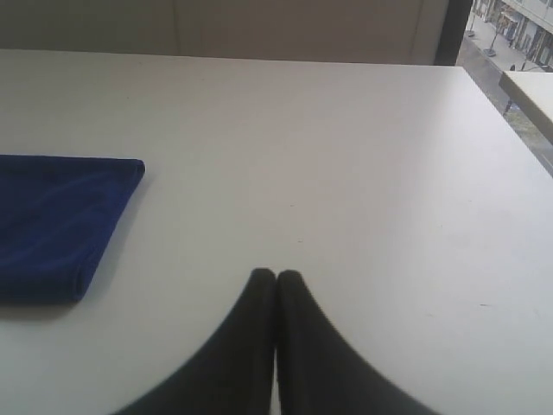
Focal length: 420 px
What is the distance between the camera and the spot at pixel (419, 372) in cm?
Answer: Close to 26.7 centimeters.
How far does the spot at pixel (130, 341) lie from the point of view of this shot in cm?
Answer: The camera is 27.8 centimeters from the spot at pixel (130, 341).
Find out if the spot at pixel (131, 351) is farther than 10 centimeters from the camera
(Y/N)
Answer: Y
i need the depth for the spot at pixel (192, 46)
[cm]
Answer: Estimated at 79.3 centimeters.
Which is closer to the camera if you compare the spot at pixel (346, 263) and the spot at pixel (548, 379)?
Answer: The spot at pixel (548, 379), by the look of it.
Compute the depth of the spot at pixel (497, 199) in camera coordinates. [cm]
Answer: It's 41.0 centimeters away.
